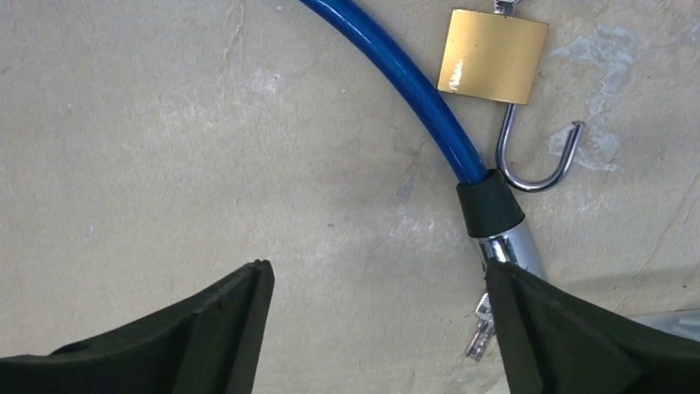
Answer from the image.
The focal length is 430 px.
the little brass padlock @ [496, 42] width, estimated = 1.4 inches
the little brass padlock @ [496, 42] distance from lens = 6.3 inches
